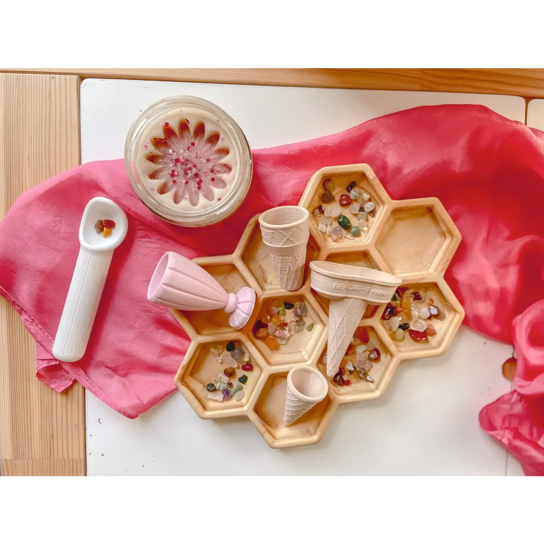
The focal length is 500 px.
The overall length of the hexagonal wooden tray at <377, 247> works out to 12.0 inches.
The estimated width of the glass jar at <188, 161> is 4.4 inches.
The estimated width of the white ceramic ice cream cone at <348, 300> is 2.6 inches.
